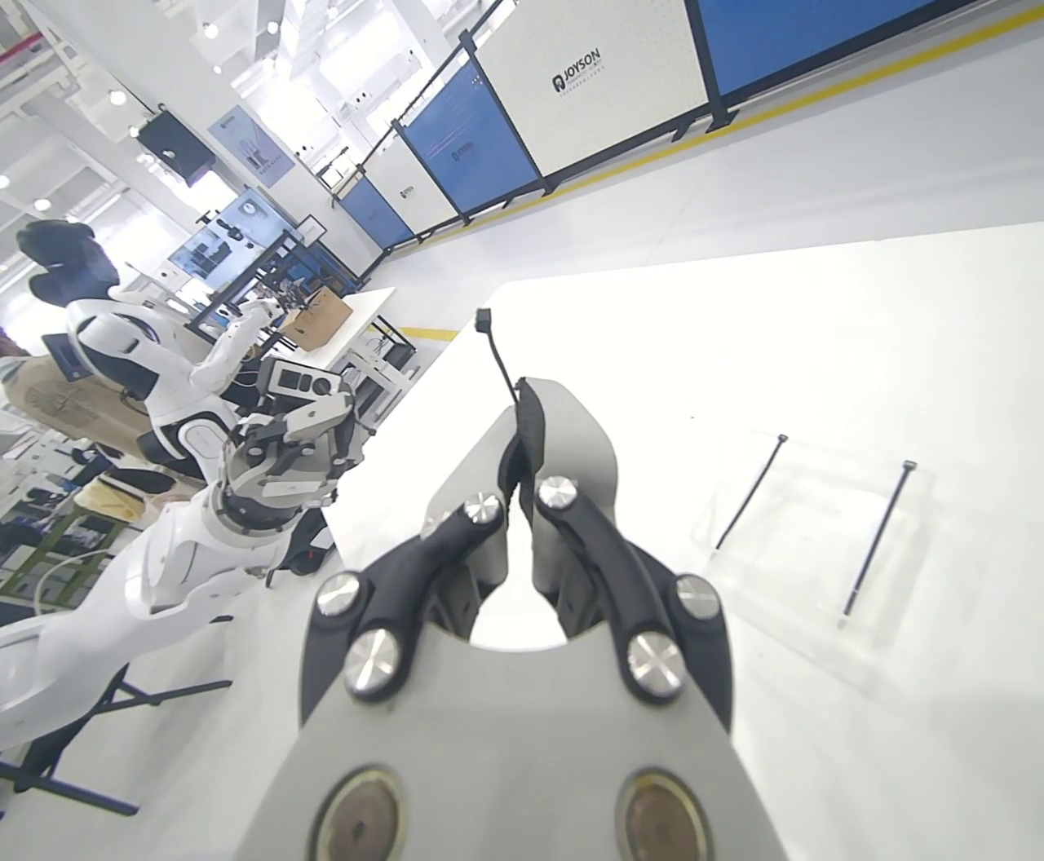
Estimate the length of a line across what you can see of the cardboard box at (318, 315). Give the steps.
Physical size: about 29.9 cm
Edge pixels: (293, 343), (337, 296)
Apparent size = sqrt((337 - 293)^2 + (343 - 296)^2) = 64 px
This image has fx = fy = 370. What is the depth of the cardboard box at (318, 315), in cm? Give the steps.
Distance = focal length * physical size / apparent size = 370 * 29.9 / 64 = 172.9 cm
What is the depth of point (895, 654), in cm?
19.3
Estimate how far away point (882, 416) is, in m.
0.259
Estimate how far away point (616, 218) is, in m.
2.028
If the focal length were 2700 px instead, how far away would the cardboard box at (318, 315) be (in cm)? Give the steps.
Distance = focal length * physical size / apparent size = 2700 * 29.9 / 64 = 1261.4 cm
